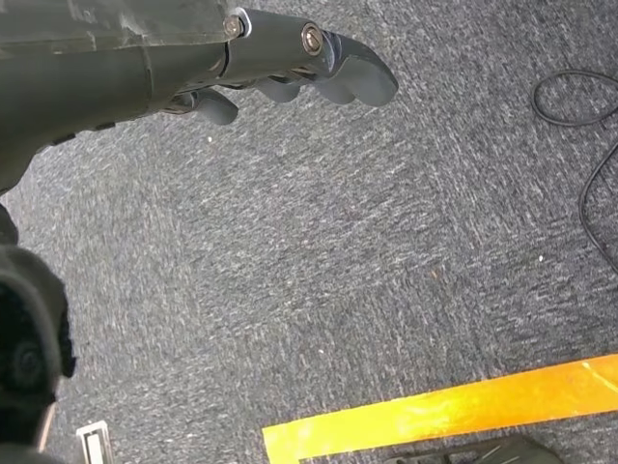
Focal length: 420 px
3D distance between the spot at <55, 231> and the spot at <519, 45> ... 44.3 inches
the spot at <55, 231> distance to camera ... 42.8 inches
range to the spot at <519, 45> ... 22.0 inches
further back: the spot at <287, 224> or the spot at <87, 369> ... The spot at <87, 369>
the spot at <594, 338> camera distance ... 19.6 inches
